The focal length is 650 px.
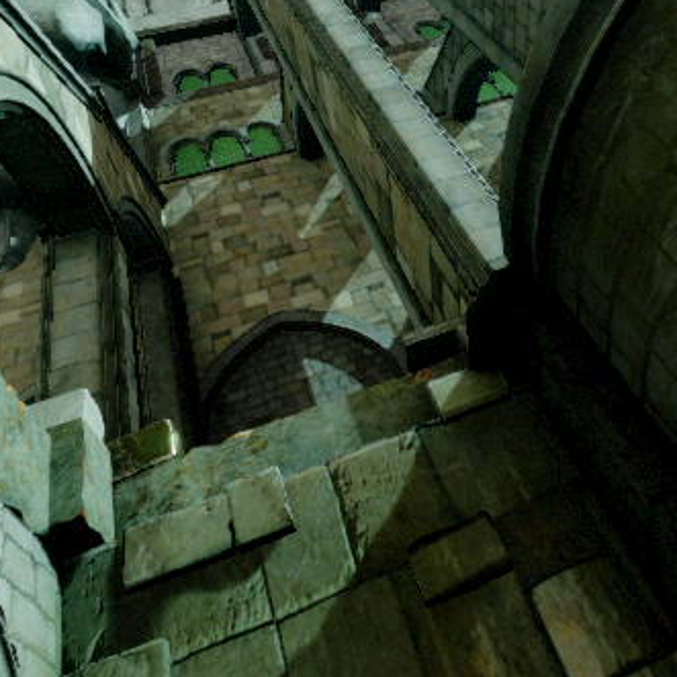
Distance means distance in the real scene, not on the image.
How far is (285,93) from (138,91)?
4901mm

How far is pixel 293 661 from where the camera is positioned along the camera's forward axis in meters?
4.24

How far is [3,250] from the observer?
50.6ft

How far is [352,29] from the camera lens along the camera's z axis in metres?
9.05

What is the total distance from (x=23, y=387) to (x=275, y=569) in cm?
996

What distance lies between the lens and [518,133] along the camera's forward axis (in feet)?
13.6

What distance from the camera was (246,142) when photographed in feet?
57.5

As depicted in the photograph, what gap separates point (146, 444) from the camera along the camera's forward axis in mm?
5499

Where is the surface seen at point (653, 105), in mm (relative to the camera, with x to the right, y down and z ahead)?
(1701, -1258, 3197)

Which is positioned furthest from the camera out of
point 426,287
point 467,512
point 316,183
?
point 316,183

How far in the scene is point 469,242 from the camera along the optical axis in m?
5.94

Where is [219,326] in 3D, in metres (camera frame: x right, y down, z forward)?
(-2.23, -0.34, 13.32)

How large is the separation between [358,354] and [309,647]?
833cm

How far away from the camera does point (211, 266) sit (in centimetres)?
1446

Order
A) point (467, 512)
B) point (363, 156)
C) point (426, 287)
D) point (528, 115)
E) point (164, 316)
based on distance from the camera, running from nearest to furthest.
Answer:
1. point (528, 115)
2. point (467, 512)
3. point (426, 287)
4. point (363, 156)
5. point (164, 316)

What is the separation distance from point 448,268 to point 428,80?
517 inches

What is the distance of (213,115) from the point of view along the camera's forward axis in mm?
18574

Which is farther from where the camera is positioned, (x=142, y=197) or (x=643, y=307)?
(x=142, y=197)

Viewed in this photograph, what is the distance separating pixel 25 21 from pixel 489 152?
37.2ft

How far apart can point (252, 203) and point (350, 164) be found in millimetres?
6187

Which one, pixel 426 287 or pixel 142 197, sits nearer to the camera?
pixel 426 287

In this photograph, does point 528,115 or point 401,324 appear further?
point 401,324

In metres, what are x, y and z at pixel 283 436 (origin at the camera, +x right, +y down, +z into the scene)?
(-0.39, 0.72, 5.40)
